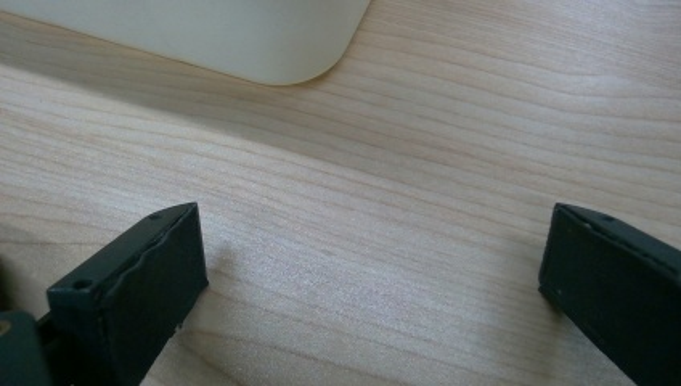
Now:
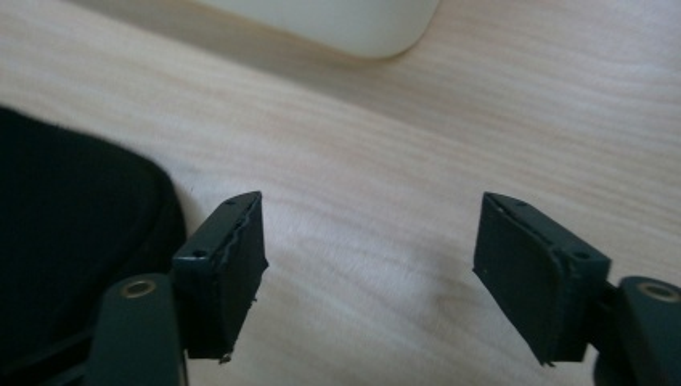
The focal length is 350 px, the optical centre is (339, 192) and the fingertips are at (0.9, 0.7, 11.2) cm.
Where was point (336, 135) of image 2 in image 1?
[237, 185]
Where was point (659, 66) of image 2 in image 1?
[620, 77]
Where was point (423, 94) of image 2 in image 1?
[347, 124]
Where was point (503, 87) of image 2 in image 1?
[445, 111]
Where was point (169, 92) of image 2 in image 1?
[27, 141]
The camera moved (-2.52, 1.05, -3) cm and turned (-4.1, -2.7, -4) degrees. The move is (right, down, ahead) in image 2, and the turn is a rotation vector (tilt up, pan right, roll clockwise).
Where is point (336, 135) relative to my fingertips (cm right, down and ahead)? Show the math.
Match in image 1: (237, 185)
Lens distortion: small
With the camera's turn undone = (237, 185) rotated by (4.1, 2.7, 4) degrees = (256, 154)
Shift in x = 256 - 336 = -80 px
Pixels from centre = 256 - 339 = -83 px
Depth = (focal length * move right - pixels from centre * move ahead) / shift = (350 * (-2.52) - (-83) * (-3)) / (-80) = (-882 - 249) / (-80) = -1131 / (-80) = 14.1 cm
Right of the camera = (x - centre x) * depth / focal length = (336 - 339) * 14.1 / 350 = -0.1 cm
Down from the camera = (y - centre y) * depth / focal length = (135 - 192) * 14.1 / 350 = -2.3 cm
From the fingertips = (right, down, depth) - fingertips = (-0.1, -2.3, 14.1) - (0.9, 0.7, 11.2) = (-1.0, -3.0, 2.9) cm
Between the fingers? no
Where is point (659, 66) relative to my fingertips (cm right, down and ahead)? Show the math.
Match in image 1: (620, 77)
Lens distortion: small
With the camera's turn undone = (620, 77) rotated by (4.1, 2.7, 4) degrees = (665, 65)
Shift in x = 665 - 659 = 6 px, too small to triangulate
Depth by eye ~ 15.0 cm
Right of the camera = (x - centre x) * depth / focal length = (659 - 339) * 15.0 / 350 = 13.7 cm
Down from the camera = (y - centre y) * depth / focal length = (66 - 192) * 15.0 / 350 = -5.4 cm
From the fingertips = (right, down, depth) - fingertips = (13.7, -5.4, 15.0) - (0.9, 0.7, 11.2) = (12.8, -6.1, 3.8) cm
Between the fingers? no
